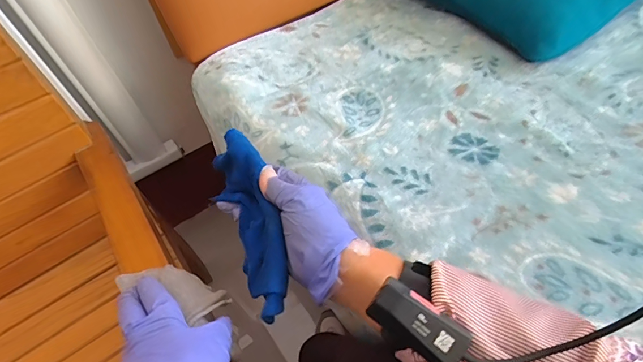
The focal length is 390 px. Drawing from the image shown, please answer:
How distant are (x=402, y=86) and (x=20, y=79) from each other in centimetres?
49.7

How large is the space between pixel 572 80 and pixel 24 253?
0.832 metres

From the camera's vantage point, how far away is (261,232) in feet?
1.192

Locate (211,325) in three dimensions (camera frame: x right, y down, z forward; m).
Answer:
(-0.088, 0.116, 0.312)

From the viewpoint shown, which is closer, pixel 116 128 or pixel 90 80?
pixel 90 80

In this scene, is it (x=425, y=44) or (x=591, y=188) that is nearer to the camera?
(x=591, y=188)

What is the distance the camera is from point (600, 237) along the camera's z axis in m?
0.381

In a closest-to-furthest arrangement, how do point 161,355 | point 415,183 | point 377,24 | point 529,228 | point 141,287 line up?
1. point 161,355
2. point 141,287
3. point 529,228
4. point 415,183
5. point 377,24

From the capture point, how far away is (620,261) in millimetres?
363

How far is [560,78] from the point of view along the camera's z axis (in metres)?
0.512

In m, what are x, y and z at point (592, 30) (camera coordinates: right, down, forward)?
(0.370, -0.205, 0.530)

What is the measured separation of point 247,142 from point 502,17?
419mm

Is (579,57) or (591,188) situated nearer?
(591,188)

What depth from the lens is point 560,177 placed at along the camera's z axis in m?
0.424

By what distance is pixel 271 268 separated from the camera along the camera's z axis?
0.341m

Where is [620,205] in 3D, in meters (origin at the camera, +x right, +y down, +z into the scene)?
(0.305, 0.025, 0.396)

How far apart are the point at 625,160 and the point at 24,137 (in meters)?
0.744

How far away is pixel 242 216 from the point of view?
395mm

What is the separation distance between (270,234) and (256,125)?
233 mm

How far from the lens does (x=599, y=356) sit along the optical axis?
10.48 inches

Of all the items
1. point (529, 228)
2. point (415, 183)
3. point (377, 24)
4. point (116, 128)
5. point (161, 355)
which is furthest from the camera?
point (116, 128)

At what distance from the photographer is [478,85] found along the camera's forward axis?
0.525 metres

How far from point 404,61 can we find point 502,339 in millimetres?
416
